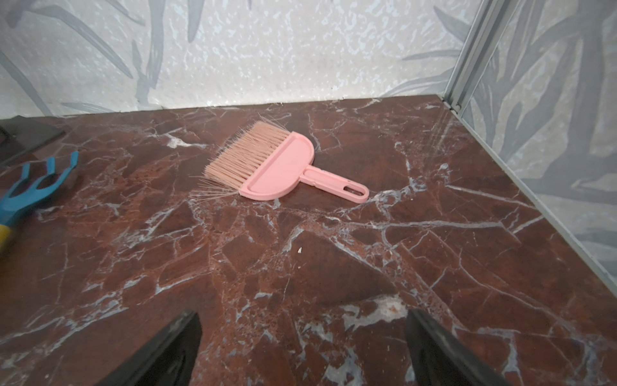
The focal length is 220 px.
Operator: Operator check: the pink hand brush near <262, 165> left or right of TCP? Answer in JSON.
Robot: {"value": "left"}
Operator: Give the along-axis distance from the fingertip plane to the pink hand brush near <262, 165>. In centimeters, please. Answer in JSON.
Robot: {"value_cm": 19.6}
